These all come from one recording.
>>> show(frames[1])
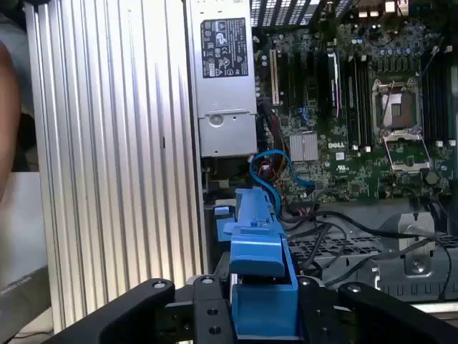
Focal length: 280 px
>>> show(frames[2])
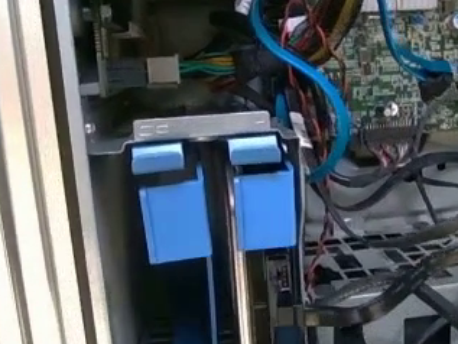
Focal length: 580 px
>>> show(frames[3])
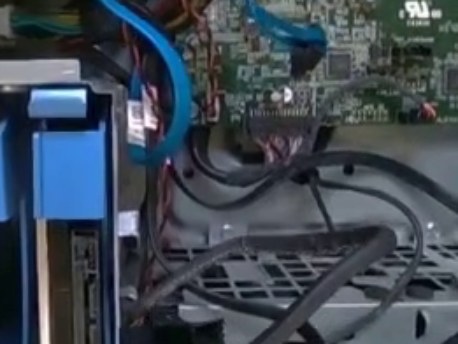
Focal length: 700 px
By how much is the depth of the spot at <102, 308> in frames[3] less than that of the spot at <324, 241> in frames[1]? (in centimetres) 24.1 cm
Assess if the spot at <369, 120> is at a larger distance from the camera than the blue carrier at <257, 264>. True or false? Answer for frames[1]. true
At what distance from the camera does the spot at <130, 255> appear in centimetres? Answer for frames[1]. 48.0 cm
